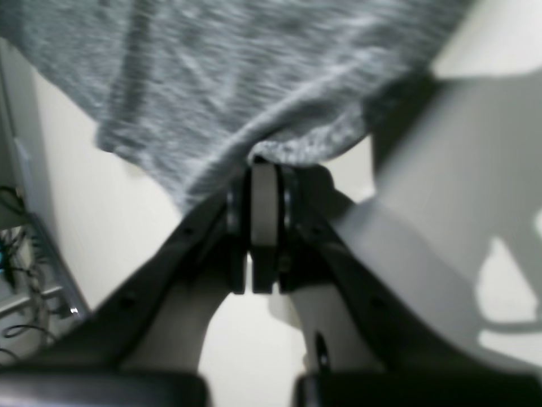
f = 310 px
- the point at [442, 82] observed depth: 89 mm
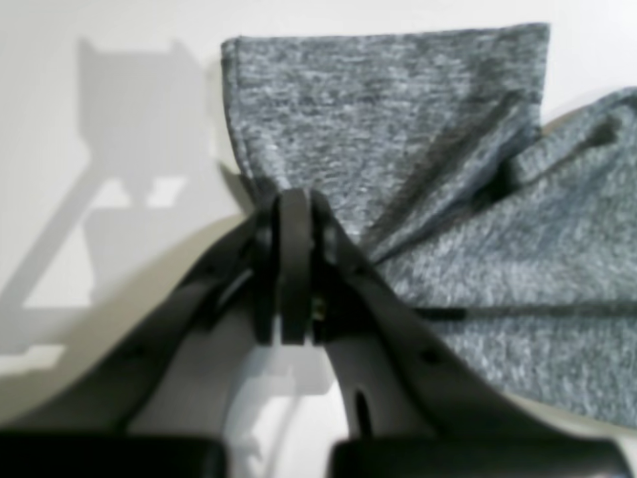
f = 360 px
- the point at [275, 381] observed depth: 120 mm
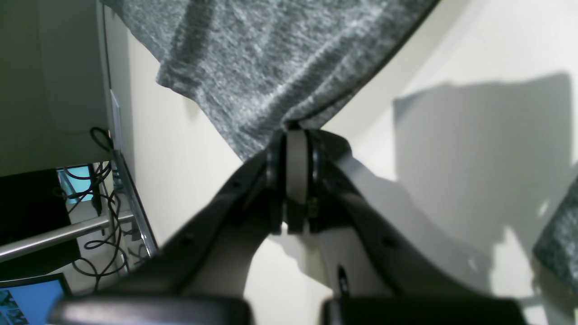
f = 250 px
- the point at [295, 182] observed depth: 93 mm
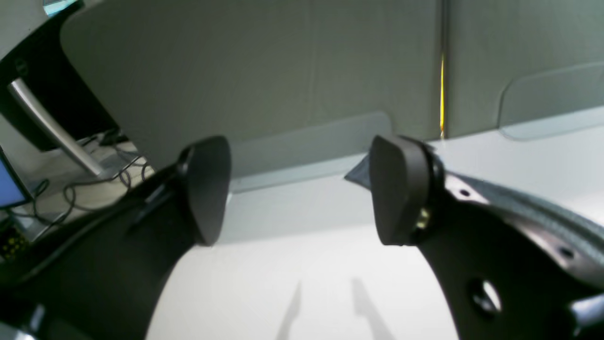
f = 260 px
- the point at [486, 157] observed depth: 493 mm
